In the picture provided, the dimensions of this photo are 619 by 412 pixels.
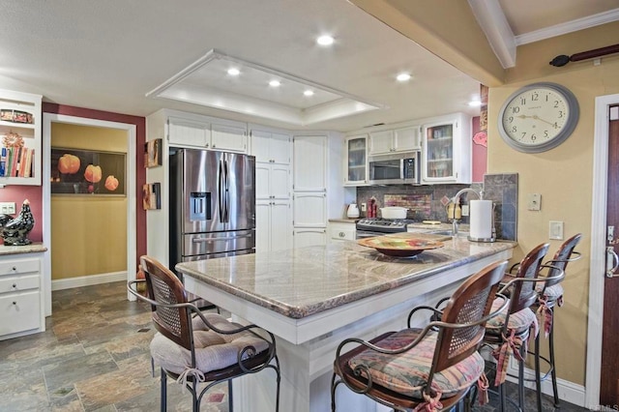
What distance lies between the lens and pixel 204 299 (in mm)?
1520

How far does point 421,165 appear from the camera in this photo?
4461 millimetres

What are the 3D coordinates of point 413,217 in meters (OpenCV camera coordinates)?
(1.50, 0.16, 4.90)

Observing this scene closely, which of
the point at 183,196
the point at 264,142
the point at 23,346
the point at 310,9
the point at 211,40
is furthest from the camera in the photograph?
the point at 264,142

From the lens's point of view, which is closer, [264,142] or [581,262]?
[581,262]

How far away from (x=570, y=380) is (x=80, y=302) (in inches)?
196

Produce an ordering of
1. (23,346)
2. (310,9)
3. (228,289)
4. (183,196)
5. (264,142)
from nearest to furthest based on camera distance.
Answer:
(228,289), (310,9), (23,346), (183,196), (264,142)

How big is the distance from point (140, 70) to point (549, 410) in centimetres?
375

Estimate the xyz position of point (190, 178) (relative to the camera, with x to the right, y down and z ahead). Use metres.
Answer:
(-1.36, -0.31, 3.86)

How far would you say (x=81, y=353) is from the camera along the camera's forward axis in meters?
2.82

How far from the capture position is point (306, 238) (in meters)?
5.15

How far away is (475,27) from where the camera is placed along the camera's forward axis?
211 cm

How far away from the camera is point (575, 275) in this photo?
7.32 ft

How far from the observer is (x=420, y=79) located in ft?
9.74

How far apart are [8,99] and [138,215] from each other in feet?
5.68

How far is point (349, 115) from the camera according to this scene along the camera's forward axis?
4.16m

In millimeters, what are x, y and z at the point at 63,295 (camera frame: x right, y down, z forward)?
(-3278, 1192, 4531)

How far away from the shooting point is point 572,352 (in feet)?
7.34

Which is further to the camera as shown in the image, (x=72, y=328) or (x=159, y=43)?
(x=72, y=328)

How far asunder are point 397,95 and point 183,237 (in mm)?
2768

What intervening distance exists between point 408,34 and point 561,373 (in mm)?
2365

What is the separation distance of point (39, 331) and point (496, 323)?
388 centimetres

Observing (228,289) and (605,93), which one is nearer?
(228,289)
